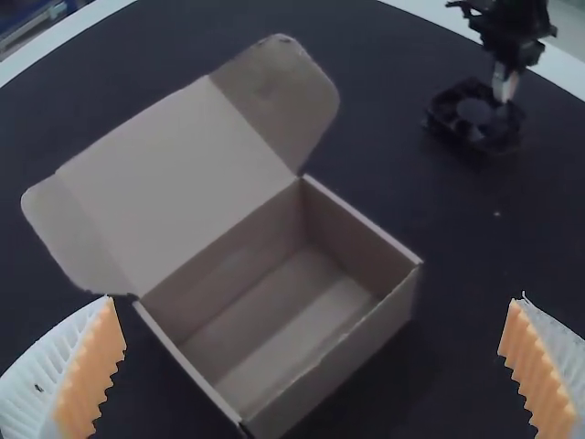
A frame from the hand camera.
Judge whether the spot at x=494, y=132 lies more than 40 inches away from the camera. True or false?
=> false
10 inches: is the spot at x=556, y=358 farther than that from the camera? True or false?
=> false
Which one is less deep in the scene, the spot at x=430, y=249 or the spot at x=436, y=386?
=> the spot at x=436, y=386
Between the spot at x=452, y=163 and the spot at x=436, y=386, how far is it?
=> 10.2 inches
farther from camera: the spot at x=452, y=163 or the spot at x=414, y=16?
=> the spot at x=414, y=16
